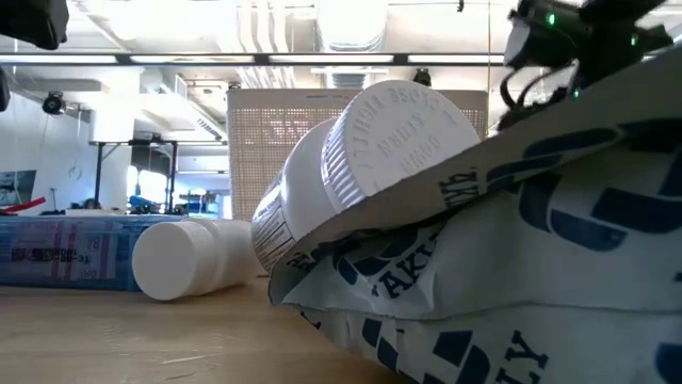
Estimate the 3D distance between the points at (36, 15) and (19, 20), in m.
0.02
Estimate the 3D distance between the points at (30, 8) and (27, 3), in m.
0.003
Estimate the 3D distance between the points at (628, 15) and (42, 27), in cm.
53.9
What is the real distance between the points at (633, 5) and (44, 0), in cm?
51.6
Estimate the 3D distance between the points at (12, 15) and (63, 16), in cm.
3.0
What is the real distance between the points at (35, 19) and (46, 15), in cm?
1.1
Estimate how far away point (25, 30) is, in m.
0.26
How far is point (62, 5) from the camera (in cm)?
25.8
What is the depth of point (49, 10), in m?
0.24
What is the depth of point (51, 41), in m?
0.26
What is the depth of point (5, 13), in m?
0.24
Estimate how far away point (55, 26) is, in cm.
25.4
